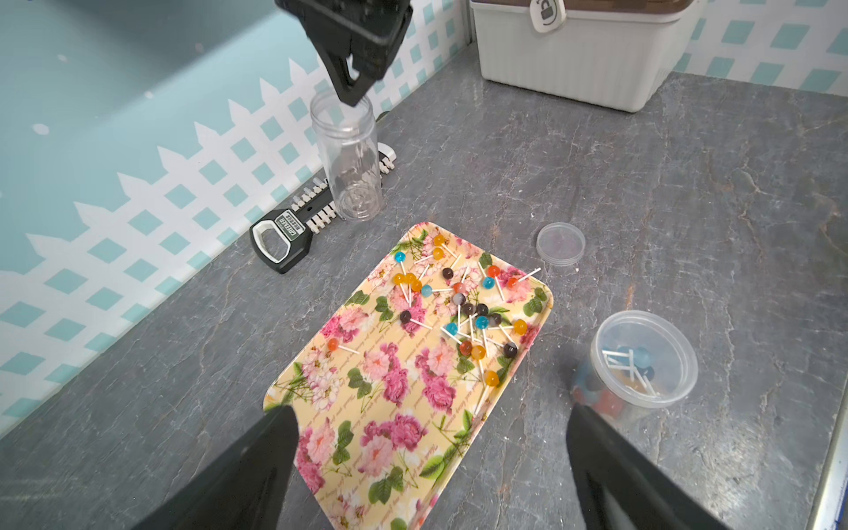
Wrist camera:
I want a half-size crop that includes the lid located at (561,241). Which half do I discard, right or left? Answer in JSON. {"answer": "left"}
Poking the lid so it moves away from the image's vertical centre line: right or left side? Answer in JSON. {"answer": "left"}
